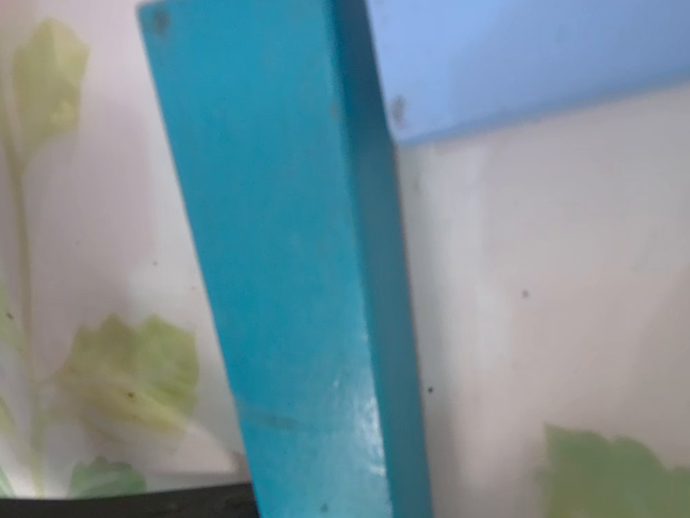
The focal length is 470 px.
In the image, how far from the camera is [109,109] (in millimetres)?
95

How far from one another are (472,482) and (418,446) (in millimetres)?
11

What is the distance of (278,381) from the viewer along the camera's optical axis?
0.074 meters

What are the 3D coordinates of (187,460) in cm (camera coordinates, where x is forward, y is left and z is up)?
(11.1, 3.6, -4.4)

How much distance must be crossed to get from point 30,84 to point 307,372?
7.8 cm

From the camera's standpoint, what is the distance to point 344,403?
68 mm

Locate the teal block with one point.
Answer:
(294, 259)

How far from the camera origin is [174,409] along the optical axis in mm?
109

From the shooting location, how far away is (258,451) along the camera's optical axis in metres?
0.080

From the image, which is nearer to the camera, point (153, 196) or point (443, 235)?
point (443, 235)

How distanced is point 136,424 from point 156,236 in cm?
4.7

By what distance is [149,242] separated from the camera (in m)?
0.099

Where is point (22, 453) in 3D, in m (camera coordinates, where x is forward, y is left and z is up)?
(0.148, 0.094, -0.055)

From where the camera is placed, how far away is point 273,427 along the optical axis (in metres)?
0.077

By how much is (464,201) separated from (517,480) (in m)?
0.043

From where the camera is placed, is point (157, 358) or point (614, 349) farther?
point (157, 358)

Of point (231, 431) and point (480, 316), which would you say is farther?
point (231, 431)

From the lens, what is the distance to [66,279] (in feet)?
0.376
